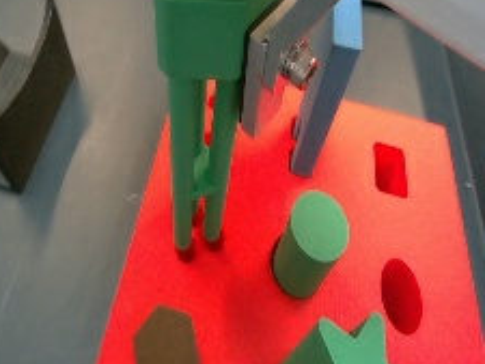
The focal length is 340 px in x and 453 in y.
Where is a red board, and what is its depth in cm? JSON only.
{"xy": [246, 326], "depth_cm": 21.0}
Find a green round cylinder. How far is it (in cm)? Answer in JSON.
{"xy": [315, 235], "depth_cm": 18.3}
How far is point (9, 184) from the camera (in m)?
0.29
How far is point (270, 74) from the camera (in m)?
0.12
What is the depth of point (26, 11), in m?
0.41
